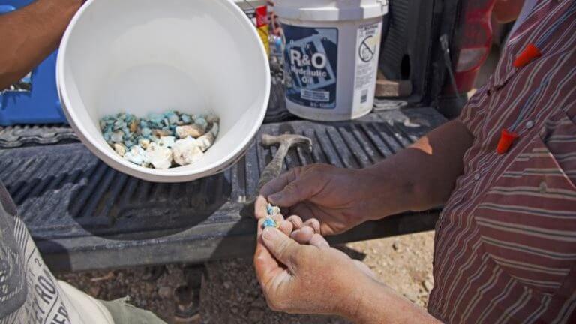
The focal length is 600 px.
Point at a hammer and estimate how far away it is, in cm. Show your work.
Pixel: (275, 162)
Opposite edges: (241, 215), (292, 134)
Apparent span = √((292 − 241)² + (215 − 134)²) = 96 px
True span ≈ 20.0 cm
Depth = focal length × true span / apparent span = 600 × 20.0 / 96 = 125.0 cm
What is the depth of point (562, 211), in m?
0.762
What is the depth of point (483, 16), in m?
1.378
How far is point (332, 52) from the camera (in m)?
1.354
